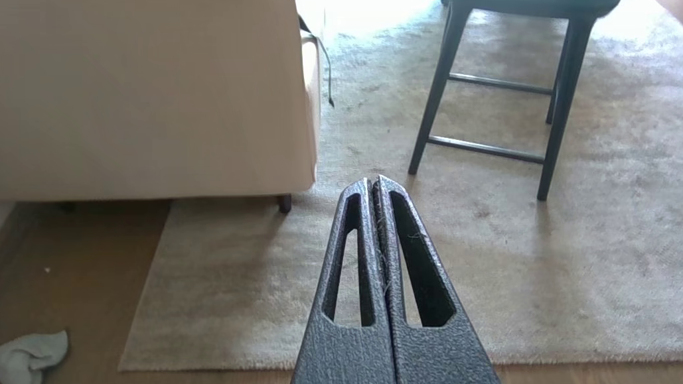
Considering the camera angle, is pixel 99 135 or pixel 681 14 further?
pixel 681 14

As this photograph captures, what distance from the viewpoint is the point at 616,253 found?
1075 mm

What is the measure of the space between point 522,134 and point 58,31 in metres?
1.257

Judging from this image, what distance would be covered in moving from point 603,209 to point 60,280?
1.457m

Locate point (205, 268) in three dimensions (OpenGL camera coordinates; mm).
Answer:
(-350, -198, -1085)

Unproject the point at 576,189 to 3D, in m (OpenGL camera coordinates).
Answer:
(0.672, 0.007, -1.227)

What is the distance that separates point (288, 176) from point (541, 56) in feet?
4.073

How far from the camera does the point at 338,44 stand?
181.5cm

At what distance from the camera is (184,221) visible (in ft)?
3.923

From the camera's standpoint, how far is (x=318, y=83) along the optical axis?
1.070m

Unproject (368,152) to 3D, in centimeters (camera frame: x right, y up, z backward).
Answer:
(8.4, 12.2, -135.7)

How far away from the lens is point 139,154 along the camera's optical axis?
3.148ft

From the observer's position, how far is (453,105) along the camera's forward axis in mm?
1509

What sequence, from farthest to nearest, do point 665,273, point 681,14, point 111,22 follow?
1. point 681,14
2. point 665,273
3. point 111,22

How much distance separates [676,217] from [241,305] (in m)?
1.170

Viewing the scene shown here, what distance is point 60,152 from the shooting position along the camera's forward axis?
95.3 centimetres

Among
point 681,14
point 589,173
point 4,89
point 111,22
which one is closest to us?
point 111,22

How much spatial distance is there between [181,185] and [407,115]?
799mm

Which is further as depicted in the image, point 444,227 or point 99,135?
point 444,227

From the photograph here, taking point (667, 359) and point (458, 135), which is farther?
point (458, 135)

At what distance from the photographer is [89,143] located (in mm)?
935

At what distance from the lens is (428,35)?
1837mm

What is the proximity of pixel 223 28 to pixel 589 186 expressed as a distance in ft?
3.507
